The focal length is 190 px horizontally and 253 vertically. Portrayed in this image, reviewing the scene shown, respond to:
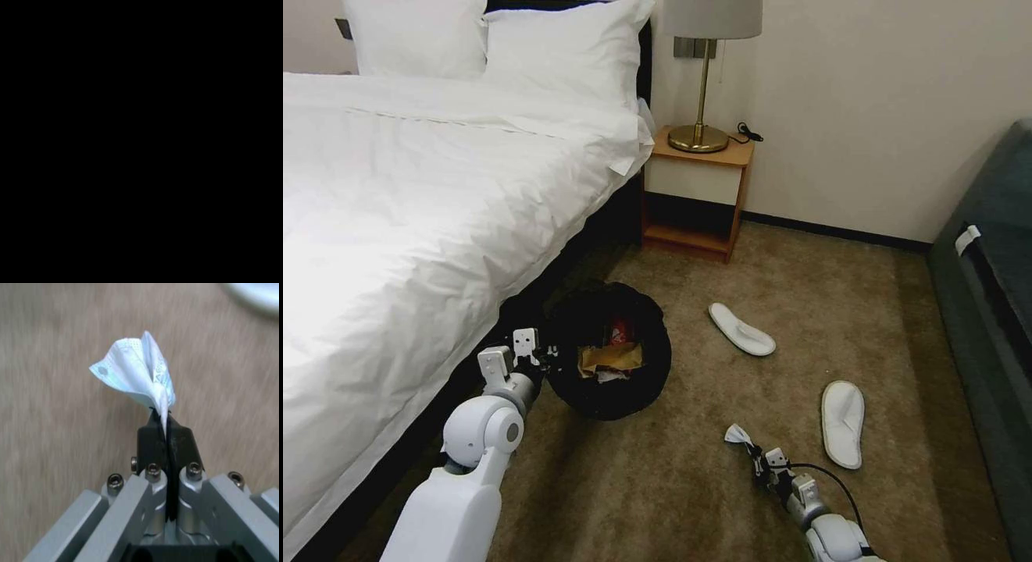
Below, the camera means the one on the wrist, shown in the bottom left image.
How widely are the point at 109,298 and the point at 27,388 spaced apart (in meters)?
0.171

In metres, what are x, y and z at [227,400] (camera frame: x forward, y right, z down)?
(0.211, 0.100, -0.019)

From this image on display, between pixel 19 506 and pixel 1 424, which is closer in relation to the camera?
pixel 19 506

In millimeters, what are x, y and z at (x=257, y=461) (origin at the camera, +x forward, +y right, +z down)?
(175, 112, 28)

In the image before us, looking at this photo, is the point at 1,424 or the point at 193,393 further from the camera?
the point at 193,393

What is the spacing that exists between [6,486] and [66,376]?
9.6 centimetres

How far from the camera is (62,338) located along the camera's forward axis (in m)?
0.230

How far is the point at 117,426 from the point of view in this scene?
17.8 centimetres

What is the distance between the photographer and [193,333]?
0.885 feet

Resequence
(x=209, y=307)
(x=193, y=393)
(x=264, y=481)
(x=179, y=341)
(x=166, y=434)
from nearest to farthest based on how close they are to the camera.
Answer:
(x=166, y=434) → (x=264, y=481) → (x=193, y=393) → (x=179, y=341) → (x=209, y=307)

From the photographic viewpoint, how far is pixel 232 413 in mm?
202

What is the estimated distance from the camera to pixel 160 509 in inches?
3.53

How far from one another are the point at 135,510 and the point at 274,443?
0.183m

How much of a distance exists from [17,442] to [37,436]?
16 mm

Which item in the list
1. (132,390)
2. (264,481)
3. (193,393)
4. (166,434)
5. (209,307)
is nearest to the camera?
(166,434)

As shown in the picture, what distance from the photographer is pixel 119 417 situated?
18.3 centimetres

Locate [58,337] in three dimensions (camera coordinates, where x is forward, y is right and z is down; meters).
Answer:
(0.231, -0.099, -0.078)

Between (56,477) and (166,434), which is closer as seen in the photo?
(166,434)

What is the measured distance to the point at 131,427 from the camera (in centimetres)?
17.9

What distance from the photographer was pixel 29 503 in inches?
5.44

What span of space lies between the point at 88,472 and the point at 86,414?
0.046 metres

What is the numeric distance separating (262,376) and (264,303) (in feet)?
0.436

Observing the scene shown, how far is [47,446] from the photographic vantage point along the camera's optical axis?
16.1 cm
